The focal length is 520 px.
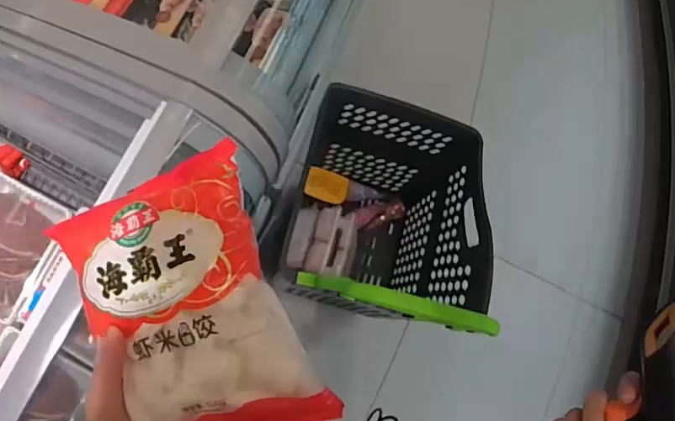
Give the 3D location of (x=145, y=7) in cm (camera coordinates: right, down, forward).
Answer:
(-35.3, -39.2, 88.4)

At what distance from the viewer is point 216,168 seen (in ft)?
1.22

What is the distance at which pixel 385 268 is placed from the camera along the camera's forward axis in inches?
55.94

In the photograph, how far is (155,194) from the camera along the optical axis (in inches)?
14.27

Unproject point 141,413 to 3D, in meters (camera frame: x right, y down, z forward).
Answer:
(-0.140, 0.161, 0.357)

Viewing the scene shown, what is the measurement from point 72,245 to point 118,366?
0.10 metres

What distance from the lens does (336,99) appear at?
3.697 ft

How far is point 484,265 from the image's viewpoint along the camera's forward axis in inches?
37.57

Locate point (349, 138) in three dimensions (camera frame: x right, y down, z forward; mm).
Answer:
(31, -175, 1282)

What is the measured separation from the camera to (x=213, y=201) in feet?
1.18

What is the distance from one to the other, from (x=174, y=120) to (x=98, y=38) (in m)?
0.16

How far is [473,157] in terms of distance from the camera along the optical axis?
1.16m

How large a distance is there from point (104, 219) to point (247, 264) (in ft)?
0.38

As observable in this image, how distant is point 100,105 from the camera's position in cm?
63.9

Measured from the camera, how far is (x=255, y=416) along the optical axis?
351mm
